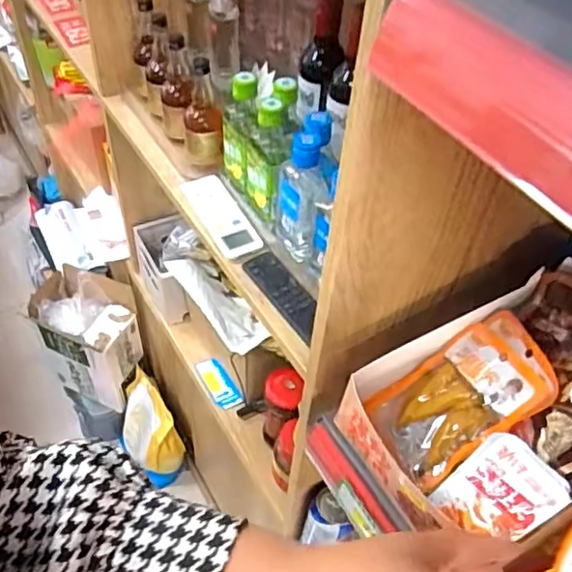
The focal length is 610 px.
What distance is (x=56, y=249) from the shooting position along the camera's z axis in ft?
5.009

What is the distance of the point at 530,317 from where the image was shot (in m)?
0.569

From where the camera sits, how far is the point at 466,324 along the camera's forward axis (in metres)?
0.558

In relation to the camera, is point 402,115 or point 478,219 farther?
point 478,219

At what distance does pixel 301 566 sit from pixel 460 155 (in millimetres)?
305

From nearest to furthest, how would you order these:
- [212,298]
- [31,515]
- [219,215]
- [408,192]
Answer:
[31,515] → [408,192] → [219,215] → [212,298]

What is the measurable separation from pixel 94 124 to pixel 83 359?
530 millimetres

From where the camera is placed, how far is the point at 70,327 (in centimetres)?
135.3

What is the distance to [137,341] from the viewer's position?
140.3 cm

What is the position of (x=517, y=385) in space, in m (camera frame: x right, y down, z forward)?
(0.188, 0.085, 0.520)

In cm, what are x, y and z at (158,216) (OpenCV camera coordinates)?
(-23.1, -11.8, 109.6)

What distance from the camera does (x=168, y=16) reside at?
917 millimetres

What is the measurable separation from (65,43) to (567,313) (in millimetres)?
896

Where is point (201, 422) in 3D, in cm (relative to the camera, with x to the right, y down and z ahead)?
(-19.9, 31.8, 136.0)

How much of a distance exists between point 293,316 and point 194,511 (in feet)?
1.059

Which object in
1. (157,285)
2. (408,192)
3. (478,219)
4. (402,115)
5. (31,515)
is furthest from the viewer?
(157,285)

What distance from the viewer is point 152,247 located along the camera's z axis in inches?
43.21

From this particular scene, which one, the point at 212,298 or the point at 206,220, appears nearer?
the point at 206,220

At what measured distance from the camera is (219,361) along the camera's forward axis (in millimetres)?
1035

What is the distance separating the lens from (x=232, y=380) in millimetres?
1014

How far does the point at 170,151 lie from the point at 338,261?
1.429ft

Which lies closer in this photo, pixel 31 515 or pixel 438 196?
pixel 31 515

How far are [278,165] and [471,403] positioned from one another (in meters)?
0.308
